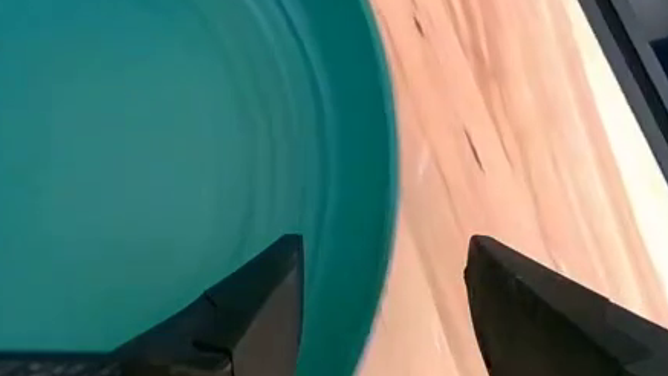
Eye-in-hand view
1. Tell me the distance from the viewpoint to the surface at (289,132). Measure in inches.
6.4
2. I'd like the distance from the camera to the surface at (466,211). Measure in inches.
6.3
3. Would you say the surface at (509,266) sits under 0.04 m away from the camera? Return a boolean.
False
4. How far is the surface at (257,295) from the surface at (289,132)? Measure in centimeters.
9.3
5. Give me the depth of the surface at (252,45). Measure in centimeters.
16.6
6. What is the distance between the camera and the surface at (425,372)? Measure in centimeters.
15.1
